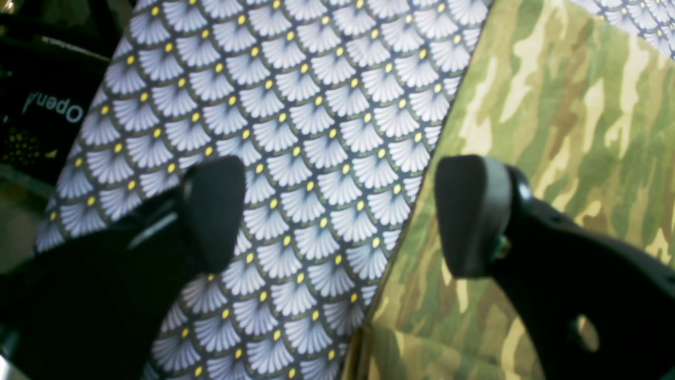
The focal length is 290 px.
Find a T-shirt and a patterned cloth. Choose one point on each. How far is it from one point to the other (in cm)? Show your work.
T-shirt: at (570, 131), depth ≈ 19.7 cm
Patterned cloth: at (296, 131), depth ≈ 20.5 cm
Gap across the image ≈ 19.1 cm
Depth gap = 20.5 − 19.7 = 0.8 cm
Total distance = √(gap across the image² + depth gap²) = √(19.1² + 0.8²) = 19.1 cm
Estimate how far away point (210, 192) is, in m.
0.08
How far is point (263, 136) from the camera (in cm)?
20.4
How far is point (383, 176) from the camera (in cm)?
20.0
